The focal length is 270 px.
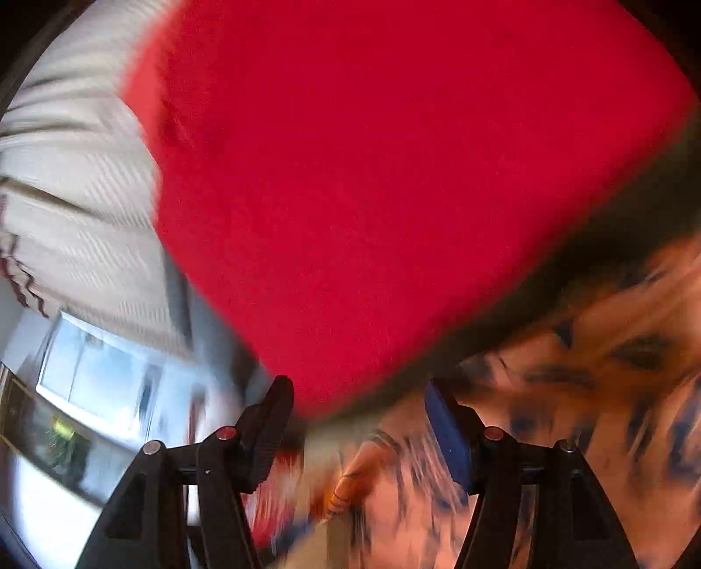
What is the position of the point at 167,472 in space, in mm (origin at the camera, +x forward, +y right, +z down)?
(50, -51, 46)

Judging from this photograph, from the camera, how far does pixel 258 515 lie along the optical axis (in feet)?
1.190

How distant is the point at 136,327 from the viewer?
34.43 inches

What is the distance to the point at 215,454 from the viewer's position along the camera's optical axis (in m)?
0.060

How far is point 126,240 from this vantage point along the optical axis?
52.4cm

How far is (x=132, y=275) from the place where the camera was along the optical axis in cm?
62.3

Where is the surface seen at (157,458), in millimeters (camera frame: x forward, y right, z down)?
(50, -54, 42)

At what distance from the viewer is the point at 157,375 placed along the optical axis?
898 millimetres

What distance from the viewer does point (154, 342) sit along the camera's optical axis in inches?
36.73

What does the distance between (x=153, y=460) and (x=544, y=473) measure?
0.362ft

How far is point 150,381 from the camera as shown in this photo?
2.857 feet

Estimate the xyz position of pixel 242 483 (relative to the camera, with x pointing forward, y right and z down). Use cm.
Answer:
(5.9, -3.1, 5.0)

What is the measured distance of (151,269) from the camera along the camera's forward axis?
601 mm
